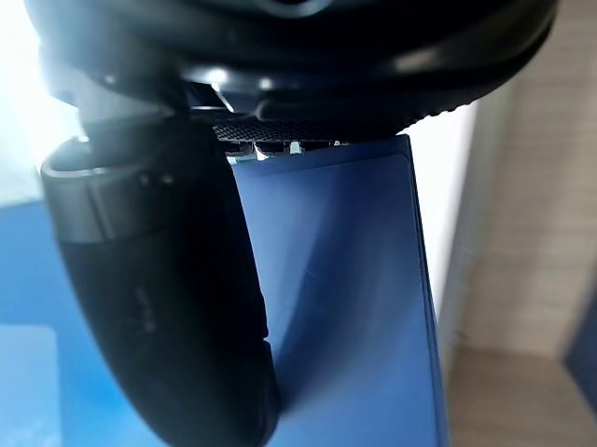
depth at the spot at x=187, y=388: 6.8 cm
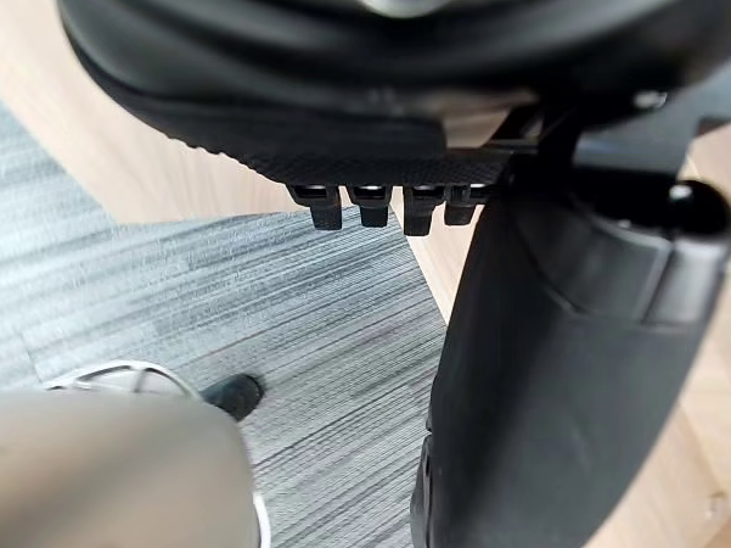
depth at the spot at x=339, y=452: 58.5 cm
